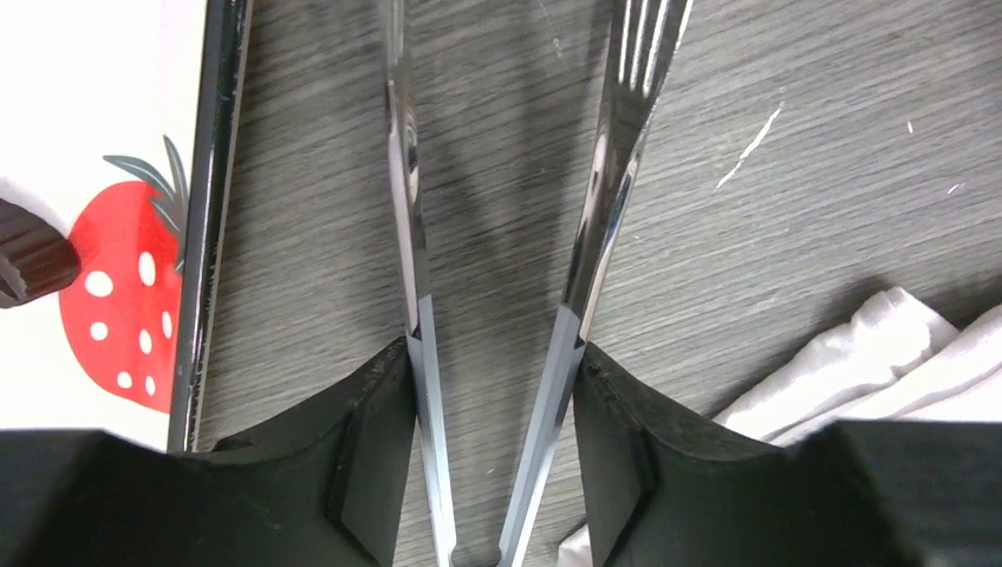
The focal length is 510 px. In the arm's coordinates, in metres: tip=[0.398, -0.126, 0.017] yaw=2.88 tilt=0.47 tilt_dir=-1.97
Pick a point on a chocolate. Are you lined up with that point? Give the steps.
Chocolate: pixel (39, 260)
Spot straight below the gripper: (491, 343)
Error right in the image: about -0.108 m
Error up in the image: about 0.034 m
Image right, in the arm's axes = (cos(yaw), sin(yaw)) = (cos(2.88), sin(2.88)) = (-0.966, 0.259)
Image up, in the arm's axes = (-sin(yaw), cos(yaw)) = (-0.259, -0.966)
Move = error right * image right + error up * image up = -0.108 * (-0.966, 0.259) + 0.034 * (-0.259, -0.966) = (0.096, -0.061) m
Goal = tip + move = (0.398, -0.126) + (0.096, -0.061) = (0.494, -0.187) m
Length of the move = sqrt(0.096^2 + (-0.061)^2) = 0.114 m
Lined up (within 0.02 m)? 0.114 >= 0.02, so no
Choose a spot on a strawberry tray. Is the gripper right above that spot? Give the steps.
Strawberry tray: pixel (119, 103)
Spot straight below the gripper: (491, 343)
Error right in the image: about -0.082 m
Error up in the image: about 0.069 m
Image right, in the arm's axes = (cos(yaw), sin(yaw)) = (cos(2.88), sin(2.88)) = (-0.966, 0.259)
Image up, in the arm's axes = (-sin(yaw), cos(yaw)) = (-0.259, -0.966)
Move = error right * image right + error up * image up = -0.082 * (-0.966, 0.259) + 0.069 * (-0.259, -0.966) = (0.061, -0.088) m
Goal = tip + move = (0.398, -0.126) + (0.061, -0.088) = (0.459, -0.214) m
Length of the move = sqrt(0.061^2 + (-0.088)^2) = 0.107 m
Lined up (within 0.02 m)? 0.107 >= 0.02, so no
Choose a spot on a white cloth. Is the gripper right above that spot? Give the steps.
White cloth: pixel (889, 366)
Spot straight below the gripper: (491, 343)
Error right in the image: about 0.117 m
Error up in the image: about -0.005 m
Image right, in the arm's axes = (cos(yaw), sin(yaw)) = (cos(2.88), sin(2.88)) = (-0.966, 0.259)
Image up, in the arm's axes = (-sin(yaw), cos(yaw)) = (-0.259, -0.966)
Move = error right * image right + error up * image up = 0.117 * (-0.966, 0.259) + (-0.005) * (-0.259, -0.966) = (-0.112, 0.035) m
Goal = tip + move = (0.398, -0.126) + (-0.112, 0.035) = (0.286, -0.091) m
Length of the move = sqrt((-0.112)^2 + 0.035^2) = 0.117 m
Lined up (within 0.02 m)? 0.117 >= 0.02, so no
